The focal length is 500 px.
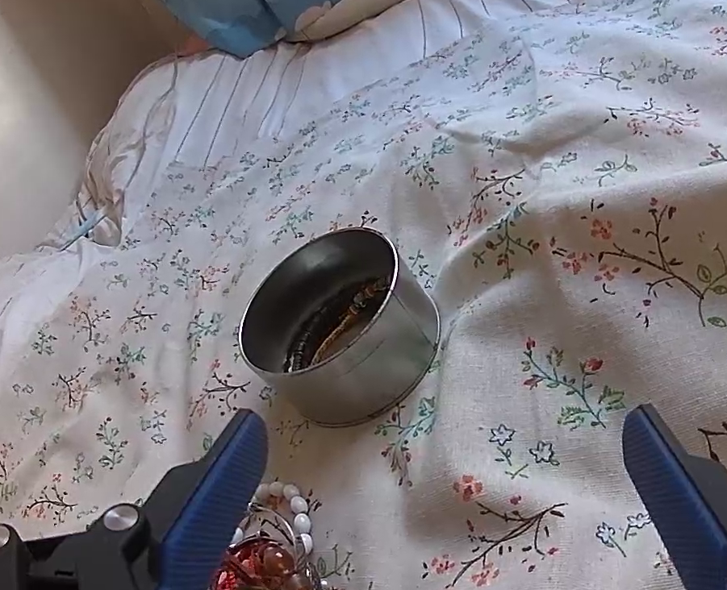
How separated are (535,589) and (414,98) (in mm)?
453

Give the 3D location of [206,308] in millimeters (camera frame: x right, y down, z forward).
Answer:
(-129, 11, 394)

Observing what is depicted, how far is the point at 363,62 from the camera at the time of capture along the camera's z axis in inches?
26.48

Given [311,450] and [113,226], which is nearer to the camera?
[311,450]

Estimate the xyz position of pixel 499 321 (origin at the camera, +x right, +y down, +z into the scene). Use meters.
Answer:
(0.062, 0.012, 0.220)

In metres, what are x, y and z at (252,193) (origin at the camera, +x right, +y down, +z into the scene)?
(-0.126, -0.111, 0.538)

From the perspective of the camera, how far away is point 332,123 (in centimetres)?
53.1

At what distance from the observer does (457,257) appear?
0.26m

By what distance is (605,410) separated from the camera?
0.552 ft

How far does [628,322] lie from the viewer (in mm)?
171

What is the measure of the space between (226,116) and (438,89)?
1.516 ft

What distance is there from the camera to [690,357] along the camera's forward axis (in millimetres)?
150

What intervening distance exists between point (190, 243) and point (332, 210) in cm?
22.2

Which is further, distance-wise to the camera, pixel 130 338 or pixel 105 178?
pixel 105 178

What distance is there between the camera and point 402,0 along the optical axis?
0.78 metres

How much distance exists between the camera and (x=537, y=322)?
20.7cm

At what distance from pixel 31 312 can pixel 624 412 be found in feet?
2.05

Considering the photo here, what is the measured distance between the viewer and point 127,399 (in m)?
0.40

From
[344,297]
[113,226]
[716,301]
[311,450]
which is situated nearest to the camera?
[716,301]

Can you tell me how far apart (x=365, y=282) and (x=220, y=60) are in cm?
79.6

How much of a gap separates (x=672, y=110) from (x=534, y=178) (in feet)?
0.31

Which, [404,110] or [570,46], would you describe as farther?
[404,110]

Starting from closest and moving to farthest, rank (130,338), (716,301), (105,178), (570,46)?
1. (716,301)
2. (570,46)
3. (130,338)
4. (105,178)
